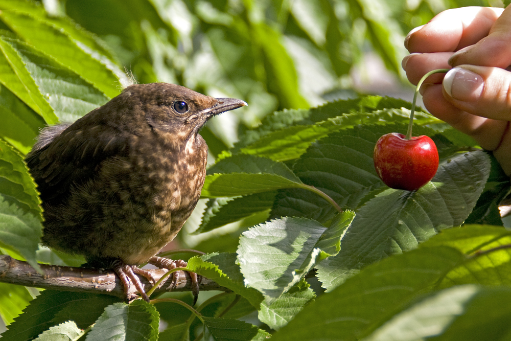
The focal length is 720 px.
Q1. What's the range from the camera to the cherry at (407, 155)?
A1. 235 millimetres

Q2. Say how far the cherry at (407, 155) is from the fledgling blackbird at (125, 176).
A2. 112 millimetres

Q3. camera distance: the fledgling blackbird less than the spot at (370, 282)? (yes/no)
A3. no

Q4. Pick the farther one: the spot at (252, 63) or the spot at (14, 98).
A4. the spot at (252, 63)

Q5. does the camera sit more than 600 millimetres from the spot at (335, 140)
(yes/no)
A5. no

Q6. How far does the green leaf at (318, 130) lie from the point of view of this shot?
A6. 276 millimetres

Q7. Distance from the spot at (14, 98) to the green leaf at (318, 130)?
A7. 119 millimetres

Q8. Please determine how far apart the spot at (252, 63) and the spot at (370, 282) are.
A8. 238 millimetres

